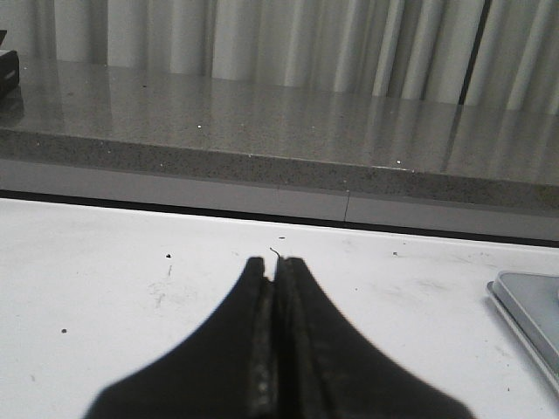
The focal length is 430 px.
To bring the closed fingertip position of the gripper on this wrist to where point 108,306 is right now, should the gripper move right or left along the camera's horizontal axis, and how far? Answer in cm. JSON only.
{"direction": "left", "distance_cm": 15.7}

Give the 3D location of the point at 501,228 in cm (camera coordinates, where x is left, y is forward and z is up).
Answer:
(-31.2, 61.2, -5.1)

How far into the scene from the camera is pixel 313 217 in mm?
607

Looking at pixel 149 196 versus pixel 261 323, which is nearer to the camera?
pixel 261 323

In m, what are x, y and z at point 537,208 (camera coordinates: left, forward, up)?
(-0.349, 0.589, -0.022)

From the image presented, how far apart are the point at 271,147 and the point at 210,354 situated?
21.12 inches

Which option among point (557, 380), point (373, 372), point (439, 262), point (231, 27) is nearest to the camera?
point (373, 372)

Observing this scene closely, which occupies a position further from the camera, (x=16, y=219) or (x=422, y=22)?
(x=422, y=22)

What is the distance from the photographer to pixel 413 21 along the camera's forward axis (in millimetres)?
1073

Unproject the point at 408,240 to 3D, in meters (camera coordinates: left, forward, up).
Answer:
(-0.174, 0.584, -0.066)

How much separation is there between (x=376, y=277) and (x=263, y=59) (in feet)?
2.491

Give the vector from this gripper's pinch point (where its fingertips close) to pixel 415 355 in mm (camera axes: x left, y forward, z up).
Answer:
(-120, 266, -111)

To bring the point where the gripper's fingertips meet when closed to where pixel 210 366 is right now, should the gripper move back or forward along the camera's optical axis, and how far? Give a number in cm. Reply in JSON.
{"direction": "back", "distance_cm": 5.4}

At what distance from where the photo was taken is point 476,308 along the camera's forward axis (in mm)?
457

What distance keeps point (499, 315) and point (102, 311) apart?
0.391 m

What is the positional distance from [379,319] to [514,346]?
12.5 cm

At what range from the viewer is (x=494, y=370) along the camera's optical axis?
1.229 feet

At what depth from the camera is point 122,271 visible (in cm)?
45.2

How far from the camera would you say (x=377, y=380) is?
0.200 ft

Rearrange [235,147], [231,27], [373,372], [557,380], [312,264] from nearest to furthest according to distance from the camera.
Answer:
[373,372] → [557,380] → [312,264] → [235,147] → [231,27]

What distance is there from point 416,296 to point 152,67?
0.900 meters

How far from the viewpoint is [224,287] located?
44.6 cm

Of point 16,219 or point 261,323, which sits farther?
point 16,219

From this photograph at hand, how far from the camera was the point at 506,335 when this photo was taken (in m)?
0.420

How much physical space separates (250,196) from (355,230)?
0.506 ft

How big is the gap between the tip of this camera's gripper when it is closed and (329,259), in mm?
409

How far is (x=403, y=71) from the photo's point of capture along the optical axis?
3.662 feet
